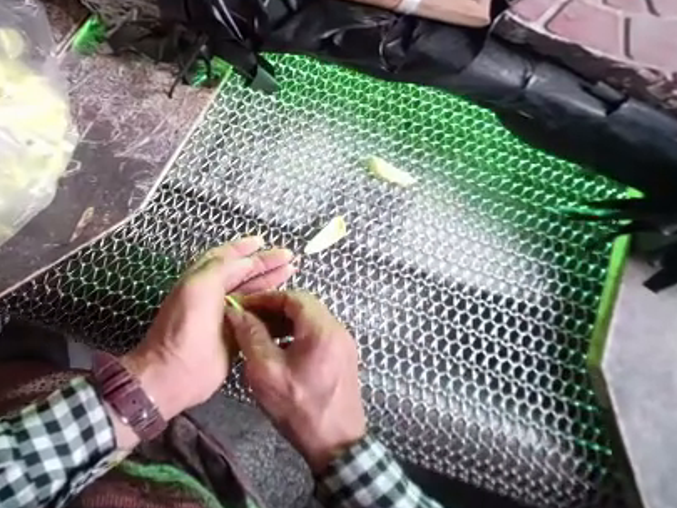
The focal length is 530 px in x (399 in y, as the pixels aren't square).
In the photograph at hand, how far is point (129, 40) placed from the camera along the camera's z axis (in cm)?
38.2

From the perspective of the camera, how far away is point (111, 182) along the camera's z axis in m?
0.422

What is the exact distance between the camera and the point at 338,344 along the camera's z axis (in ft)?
1.257

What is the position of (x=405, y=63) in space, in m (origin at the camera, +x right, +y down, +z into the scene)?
(0.049, -0.179, 0.370)

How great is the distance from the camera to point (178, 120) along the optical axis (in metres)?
0.443

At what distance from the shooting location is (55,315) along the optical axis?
0.431 meters

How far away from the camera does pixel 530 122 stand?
44.9 centimetres

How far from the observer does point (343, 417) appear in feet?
1.200

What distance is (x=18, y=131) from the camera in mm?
356

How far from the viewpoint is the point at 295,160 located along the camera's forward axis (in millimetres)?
508

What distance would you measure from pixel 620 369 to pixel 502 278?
0.122m

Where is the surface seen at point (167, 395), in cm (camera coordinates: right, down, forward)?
(-10.2, 10.9, 32.7)

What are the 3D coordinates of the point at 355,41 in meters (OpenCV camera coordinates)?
(0.015, -0.201, 0.361)
